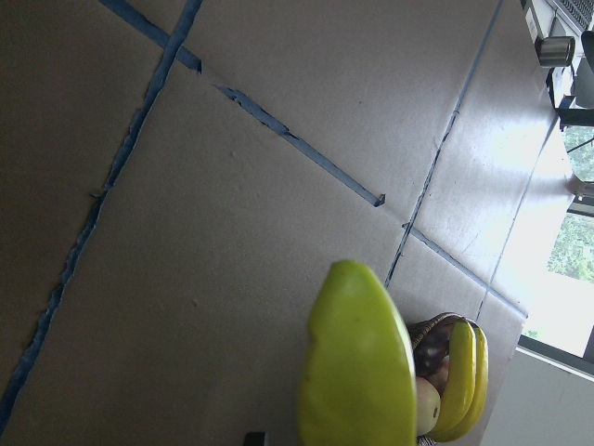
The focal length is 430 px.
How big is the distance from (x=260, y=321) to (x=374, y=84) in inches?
10.59

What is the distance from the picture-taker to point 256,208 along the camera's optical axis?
0.376 meters

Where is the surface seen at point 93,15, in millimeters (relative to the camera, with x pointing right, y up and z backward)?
(-119, 122, -250)

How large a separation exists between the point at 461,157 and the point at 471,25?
7.06 inches

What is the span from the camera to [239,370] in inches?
16.09

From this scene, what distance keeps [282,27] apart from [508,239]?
0.719 metres

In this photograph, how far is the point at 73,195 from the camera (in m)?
0.266

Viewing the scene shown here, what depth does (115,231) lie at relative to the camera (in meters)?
0.291

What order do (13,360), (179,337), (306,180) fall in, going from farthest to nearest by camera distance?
1. (306,180)
2. (179,337)
3. (13,360)

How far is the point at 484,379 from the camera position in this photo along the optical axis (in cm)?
64.1

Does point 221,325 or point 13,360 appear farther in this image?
point 221,325

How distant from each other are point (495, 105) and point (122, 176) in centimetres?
60.5

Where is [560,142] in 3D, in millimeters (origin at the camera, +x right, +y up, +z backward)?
(608, 192, -996)

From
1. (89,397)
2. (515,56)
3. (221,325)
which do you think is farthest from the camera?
(515,56)

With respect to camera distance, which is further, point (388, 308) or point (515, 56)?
point (515, 56)

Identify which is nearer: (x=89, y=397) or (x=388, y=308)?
(x=388, y=308)

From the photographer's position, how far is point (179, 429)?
0.373 meters

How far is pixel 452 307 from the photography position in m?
0.758

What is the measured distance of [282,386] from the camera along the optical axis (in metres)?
0.463

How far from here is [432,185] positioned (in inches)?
23.55

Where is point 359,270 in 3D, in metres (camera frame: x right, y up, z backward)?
(0.041, -0.030, -0.286)

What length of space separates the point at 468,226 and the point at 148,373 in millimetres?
567

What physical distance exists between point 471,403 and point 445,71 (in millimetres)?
463
